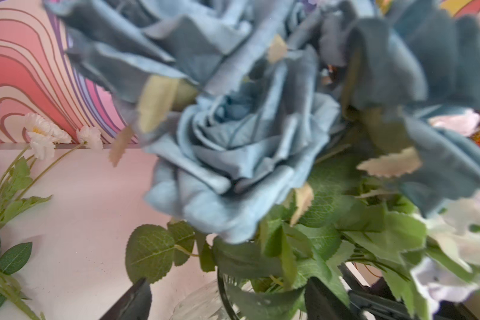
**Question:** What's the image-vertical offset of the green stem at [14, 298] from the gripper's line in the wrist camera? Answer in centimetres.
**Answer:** down: 15.8 centimeters

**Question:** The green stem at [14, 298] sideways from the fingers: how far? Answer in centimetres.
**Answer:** left: 27.0 centimeters

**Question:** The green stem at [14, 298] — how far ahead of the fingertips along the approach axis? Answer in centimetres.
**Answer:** 10.5 centimeters

